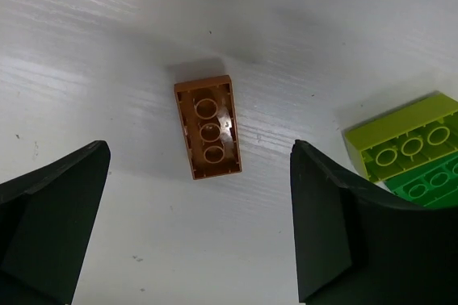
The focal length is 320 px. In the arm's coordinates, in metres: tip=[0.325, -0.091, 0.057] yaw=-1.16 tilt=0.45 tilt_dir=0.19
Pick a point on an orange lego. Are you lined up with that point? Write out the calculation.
Orange lego: pixel (203, 99)
Spot straight below the gripper: (182, 113)
Offset right in the image ≈ 0.012 m
Offset up in the image ≈ 0.010 m
Image right, in the arm's axes = (cos(yaw), sin(yaw)) = (cos(-1.16), sin(-1.16)) = (0.399, -0.917)
Image up, in the arm's axes = (-sin(yaw), cos(yaw)) = (0.917, 0.399)
Move = offset right × image right + offset up × image up = 0.012 × (0.399, -0.917) + 0.010 × (0.917, 0.399) = (0.014, -0.007) m
Goal = tip + move = (0.325, -0.091) + (0.014, -0.007) = (0.339, -0.098) m
Distance to move = √(0.014² + (-0.007)²) = 0.016 m
Lined up (within 0.02 m)? 0.016 < 0.02, so yes
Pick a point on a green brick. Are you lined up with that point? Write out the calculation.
Green brick: pixel (413, 135)
Spot straight below the gripper: (182, 113)
Offset right in the image ≈ 0.137 m
Offset up in the image ≈ -0.013 m
Image right, in the arm's axes = (cos(yaw), sin(yaw)) = (cos(-1.16), sin(-1.16)) = (0.399, -0.917)
Image up, in the arm's axes = (-sin(yaw), cos(yaw)) = (0.917, 0.399)
Move = offset right × image right + offset up × image up = 0.137 × (0.399, -0.917) + (-0.013) × (0.917, 0.399) = (0.043, -0.131) m
Goal = tip + move = (0.325, -0.091) + (0.043, -0.131) = (0.368, -0.222) m
Distance to move = √(0.043² + (-0.131)²) = 0.138 m
Lined up (within 0.02 m)? 0.138 ≥ 0.02, so no
